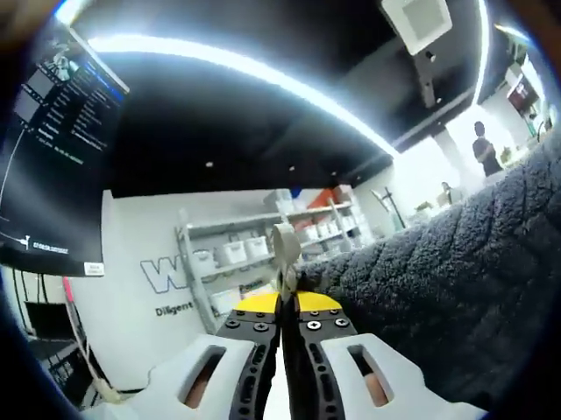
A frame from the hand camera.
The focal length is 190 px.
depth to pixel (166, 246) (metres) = 2.17
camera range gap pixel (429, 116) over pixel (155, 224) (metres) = 1.18
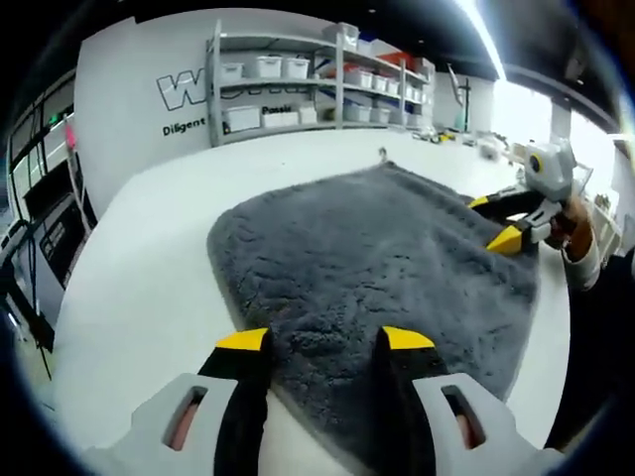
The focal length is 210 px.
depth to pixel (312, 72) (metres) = 2.40
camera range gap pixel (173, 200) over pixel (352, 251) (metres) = 0.14
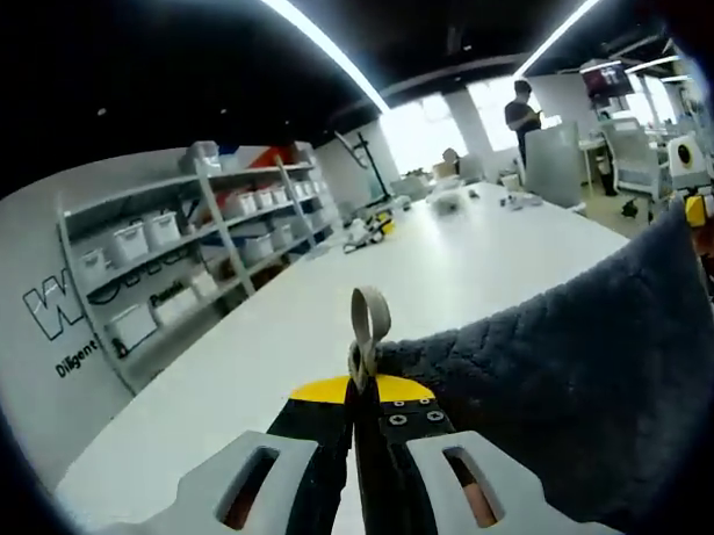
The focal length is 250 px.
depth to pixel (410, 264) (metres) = 0.62
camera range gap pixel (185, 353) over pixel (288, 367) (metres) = 0.24
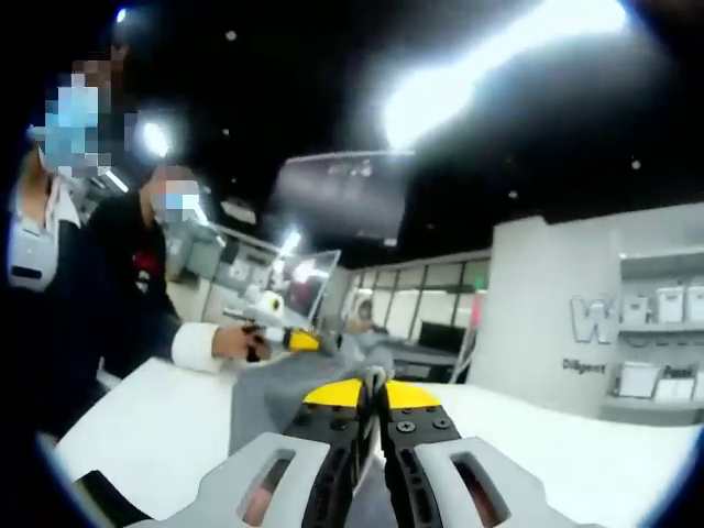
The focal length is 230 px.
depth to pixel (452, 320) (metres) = 3.93
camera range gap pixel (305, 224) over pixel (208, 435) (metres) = 0.62
